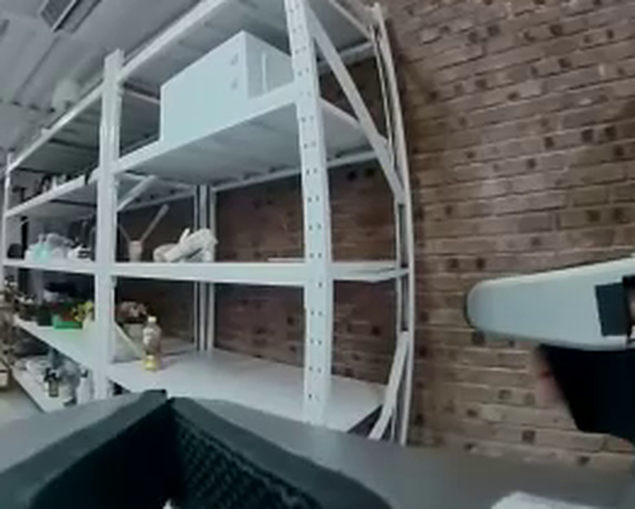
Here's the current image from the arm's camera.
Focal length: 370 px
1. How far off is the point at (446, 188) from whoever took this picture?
Around 1.32 metres.
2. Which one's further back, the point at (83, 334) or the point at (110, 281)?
The point at (83, 334).
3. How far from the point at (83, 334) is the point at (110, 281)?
Around 0.75 metres.
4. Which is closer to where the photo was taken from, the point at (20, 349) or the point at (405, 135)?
The point at (405, 135).
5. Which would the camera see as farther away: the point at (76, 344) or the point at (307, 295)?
The point at (76, 344).
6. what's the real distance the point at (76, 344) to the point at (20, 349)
Around 1.25 metres.
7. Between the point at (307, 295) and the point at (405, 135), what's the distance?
Around 0.85 metres.
